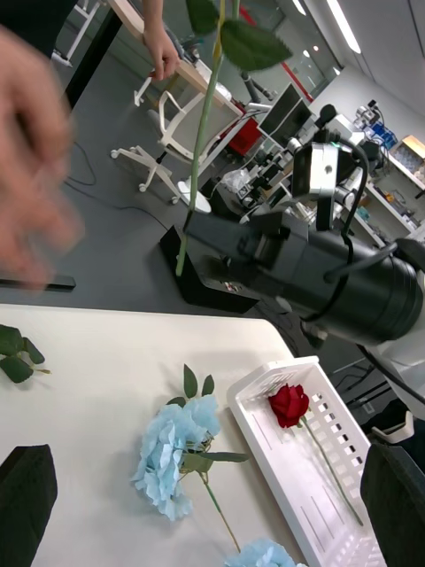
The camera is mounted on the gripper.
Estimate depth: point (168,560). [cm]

about 41.5 centimeters

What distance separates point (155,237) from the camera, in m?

about 2.650 meters

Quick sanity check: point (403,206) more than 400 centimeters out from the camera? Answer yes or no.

yes

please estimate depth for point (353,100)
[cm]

about 589.3 centimeters

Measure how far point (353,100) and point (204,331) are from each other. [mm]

about 6527 millimeters

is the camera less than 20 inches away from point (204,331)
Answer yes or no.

no

